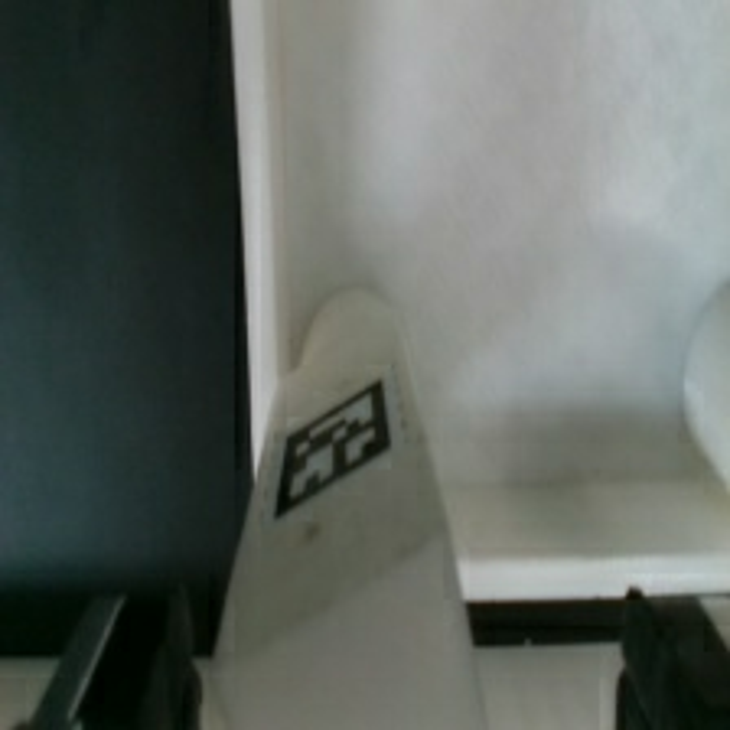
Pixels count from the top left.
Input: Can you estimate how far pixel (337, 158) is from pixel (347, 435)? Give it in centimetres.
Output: 6.4 cm
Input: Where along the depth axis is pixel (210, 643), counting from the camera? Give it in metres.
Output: 0.165 m
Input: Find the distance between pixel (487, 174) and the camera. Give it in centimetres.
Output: 14.4 cm
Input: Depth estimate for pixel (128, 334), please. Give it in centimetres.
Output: 14.8 cm
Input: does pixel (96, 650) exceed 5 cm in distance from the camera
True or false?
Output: True
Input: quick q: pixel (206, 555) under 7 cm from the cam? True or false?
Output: False
